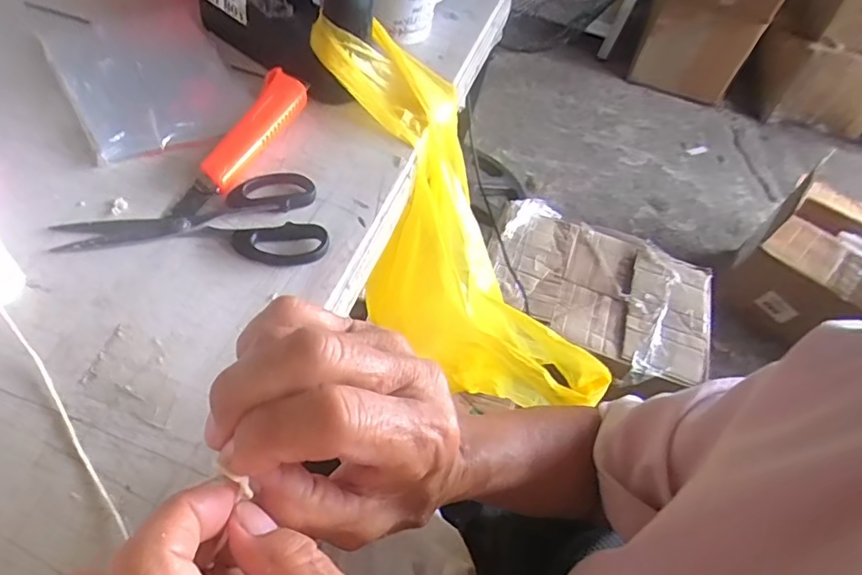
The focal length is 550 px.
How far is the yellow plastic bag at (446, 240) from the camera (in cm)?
45.7
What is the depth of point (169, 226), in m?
0.365
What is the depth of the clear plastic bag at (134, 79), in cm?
46.2
